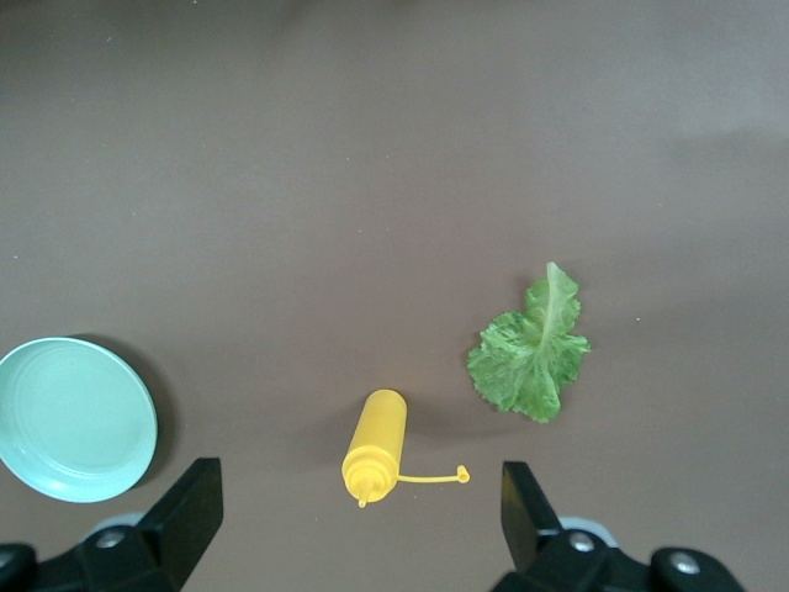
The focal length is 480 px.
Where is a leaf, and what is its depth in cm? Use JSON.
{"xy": [527, 357], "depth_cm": 49.6}
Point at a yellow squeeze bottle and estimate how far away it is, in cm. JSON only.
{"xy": [371, 465], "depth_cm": 38.5}
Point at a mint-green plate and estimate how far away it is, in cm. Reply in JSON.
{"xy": [78, 413], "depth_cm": 54.8}
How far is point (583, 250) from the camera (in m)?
0.49
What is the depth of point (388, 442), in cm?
41.5
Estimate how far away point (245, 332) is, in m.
0.53
